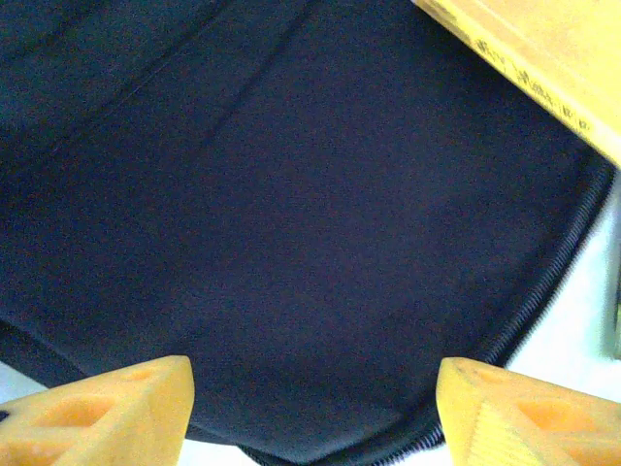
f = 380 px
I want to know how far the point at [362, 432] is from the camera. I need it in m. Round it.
~0.14 meters.
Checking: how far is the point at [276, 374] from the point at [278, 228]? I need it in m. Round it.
~0.05 meters.
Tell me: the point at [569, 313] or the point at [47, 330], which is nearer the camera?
The point at [47, 330].
